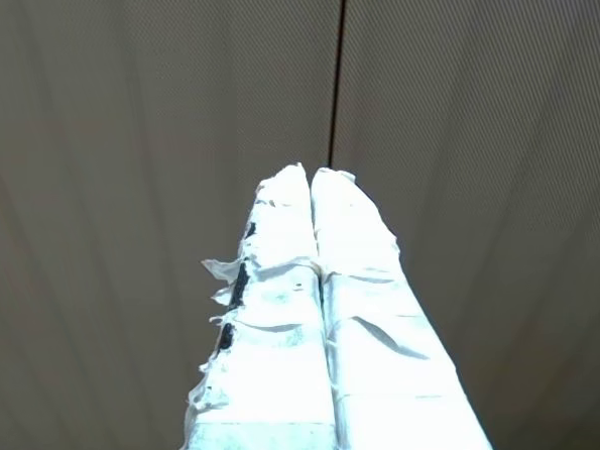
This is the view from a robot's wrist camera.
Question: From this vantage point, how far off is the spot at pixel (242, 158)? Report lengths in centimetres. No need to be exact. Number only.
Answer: 35

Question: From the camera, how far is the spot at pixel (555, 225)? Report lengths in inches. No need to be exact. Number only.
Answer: 15

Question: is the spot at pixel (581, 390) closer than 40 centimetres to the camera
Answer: no

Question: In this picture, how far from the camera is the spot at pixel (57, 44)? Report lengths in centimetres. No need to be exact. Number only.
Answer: 30

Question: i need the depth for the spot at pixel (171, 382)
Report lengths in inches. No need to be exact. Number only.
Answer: 22

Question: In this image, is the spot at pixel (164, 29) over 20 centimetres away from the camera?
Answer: yes

